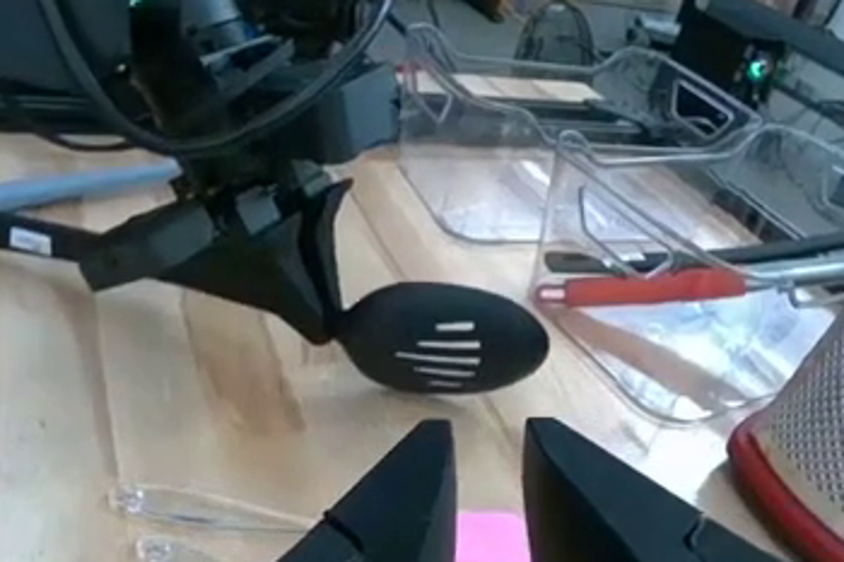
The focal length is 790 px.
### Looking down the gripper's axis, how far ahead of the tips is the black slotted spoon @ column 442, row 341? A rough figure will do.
24cm

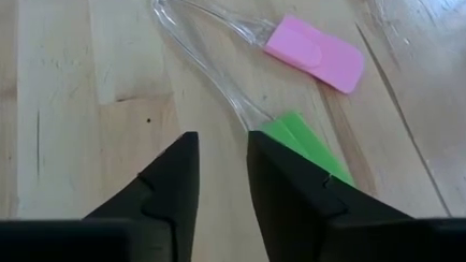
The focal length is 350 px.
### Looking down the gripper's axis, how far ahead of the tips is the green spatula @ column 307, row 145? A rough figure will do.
8cm

